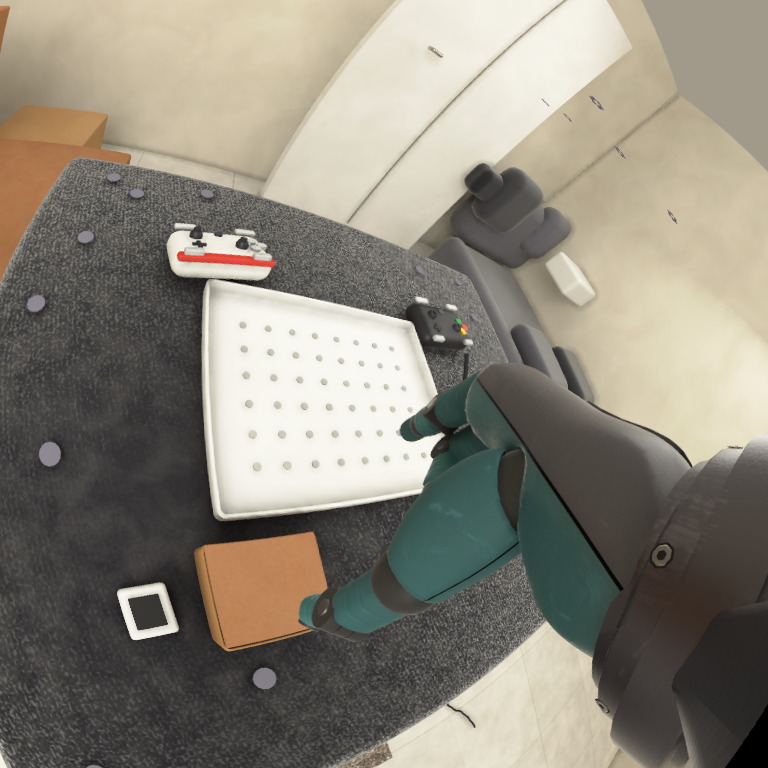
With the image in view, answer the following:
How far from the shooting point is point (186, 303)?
46.8 cm

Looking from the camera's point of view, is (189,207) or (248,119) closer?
(189,207)

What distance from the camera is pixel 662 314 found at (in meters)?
1.91

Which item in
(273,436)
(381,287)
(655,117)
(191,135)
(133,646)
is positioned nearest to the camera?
(133,646)

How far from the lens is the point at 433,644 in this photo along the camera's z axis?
0.44 metres

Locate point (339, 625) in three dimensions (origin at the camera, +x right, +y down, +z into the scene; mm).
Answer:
(-15, 82, 102)

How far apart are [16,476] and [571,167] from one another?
11.174 feet

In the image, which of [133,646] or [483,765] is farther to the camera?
[483,765]

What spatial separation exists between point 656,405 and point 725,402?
0.51 m

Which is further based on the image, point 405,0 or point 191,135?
point 191,135

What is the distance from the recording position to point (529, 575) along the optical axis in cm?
6.3

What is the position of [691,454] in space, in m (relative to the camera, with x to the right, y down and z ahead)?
(2.010, 0.461, 1.695)

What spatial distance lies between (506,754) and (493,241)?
3286 millimetres

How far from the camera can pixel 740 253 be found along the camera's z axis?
140.8 cm

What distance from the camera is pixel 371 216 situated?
2189 mm

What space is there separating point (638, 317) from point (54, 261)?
2865mm

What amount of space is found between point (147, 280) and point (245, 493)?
13.59 inches

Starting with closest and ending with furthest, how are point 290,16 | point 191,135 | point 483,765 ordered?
point 483,765 < point 290,16 < point 191,135

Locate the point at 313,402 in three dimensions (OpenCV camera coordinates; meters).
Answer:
(-0.106, 0.028, 0.529)

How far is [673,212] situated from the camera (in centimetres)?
177.7

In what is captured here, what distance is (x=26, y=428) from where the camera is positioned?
255mm

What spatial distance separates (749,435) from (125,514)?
9.157 feet

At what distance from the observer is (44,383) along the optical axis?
0.29 meters
